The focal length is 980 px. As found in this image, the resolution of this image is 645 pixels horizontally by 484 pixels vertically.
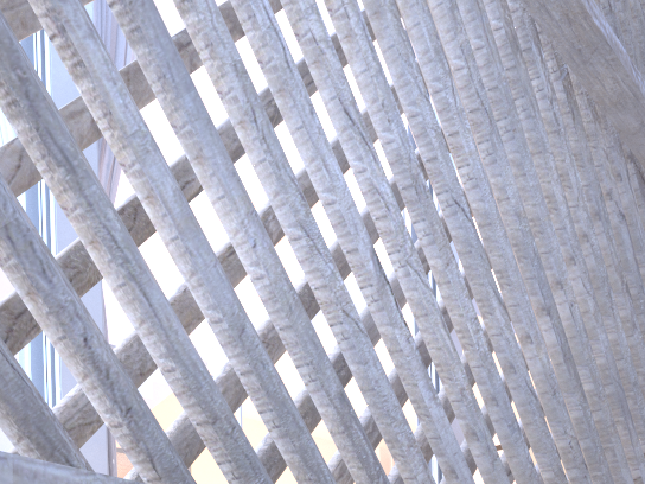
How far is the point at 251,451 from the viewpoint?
84 cm

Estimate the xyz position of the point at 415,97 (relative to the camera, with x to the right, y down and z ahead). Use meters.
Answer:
(0.11, -0.15, 1.26)

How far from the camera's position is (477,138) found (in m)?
1.42

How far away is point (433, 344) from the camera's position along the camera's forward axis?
1.18 meters

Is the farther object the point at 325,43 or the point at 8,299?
the point at 325,43

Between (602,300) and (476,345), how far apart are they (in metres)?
0.51

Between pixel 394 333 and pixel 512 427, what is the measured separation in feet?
0.90

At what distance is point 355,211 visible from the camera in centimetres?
108

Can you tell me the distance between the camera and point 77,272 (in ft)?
2.72

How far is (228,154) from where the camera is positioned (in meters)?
0.94

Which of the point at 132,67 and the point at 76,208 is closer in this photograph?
the point at 76,208

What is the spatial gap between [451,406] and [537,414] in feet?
0.49

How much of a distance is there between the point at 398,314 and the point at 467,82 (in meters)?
0.40

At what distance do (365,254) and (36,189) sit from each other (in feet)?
7.89

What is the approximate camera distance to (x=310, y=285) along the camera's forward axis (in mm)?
1020

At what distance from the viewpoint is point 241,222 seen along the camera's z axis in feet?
3.05

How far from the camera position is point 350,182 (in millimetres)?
6271

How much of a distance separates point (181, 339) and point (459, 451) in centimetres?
44

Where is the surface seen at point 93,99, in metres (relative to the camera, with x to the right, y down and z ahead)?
(-0.17, -0.09, 0.84)

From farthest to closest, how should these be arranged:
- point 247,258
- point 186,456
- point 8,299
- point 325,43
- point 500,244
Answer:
1. point 500,244
2. point 325,43
3. point 247,258
4. point 186,456
5. point 8,299

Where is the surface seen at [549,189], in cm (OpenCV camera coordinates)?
(33, -7, 157)

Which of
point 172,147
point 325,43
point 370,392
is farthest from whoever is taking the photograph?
point 172,147

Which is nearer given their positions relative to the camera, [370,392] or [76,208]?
[76,208]
